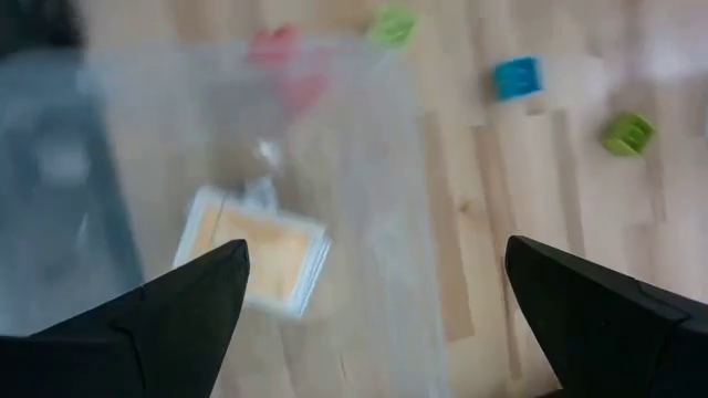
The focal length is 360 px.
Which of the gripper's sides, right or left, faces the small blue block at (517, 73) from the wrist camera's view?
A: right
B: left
A
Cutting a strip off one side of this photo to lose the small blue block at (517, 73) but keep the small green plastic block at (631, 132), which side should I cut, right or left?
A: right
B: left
B
